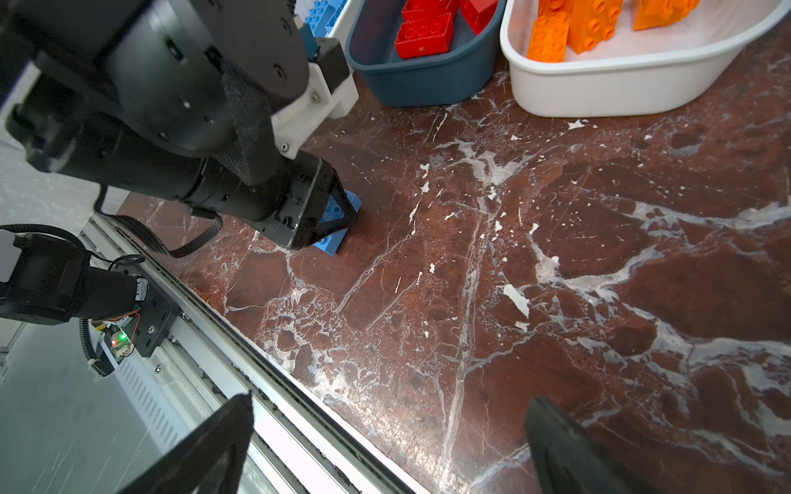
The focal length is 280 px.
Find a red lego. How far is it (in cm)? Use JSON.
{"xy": [424, 36], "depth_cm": 33.1}
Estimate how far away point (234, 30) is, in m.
0.098
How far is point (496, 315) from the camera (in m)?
0.224
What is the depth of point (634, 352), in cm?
18.5
